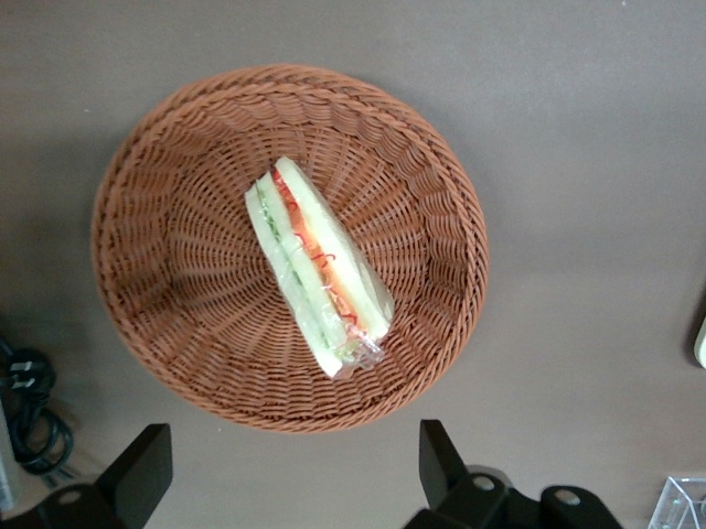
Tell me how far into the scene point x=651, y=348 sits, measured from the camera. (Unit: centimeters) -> 41.6 cm or so.
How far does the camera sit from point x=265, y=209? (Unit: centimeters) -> The depth is 29.9 cm.
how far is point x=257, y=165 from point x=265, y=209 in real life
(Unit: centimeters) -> Roughly 4.7 cm in a straight line.
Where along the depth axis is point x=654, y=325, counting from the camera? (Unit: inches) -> The depth is 16.0 in.
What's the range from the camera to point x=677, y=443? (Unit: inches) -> That's 18.3 in.
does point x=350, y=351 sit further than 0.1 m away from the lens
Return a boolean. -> true
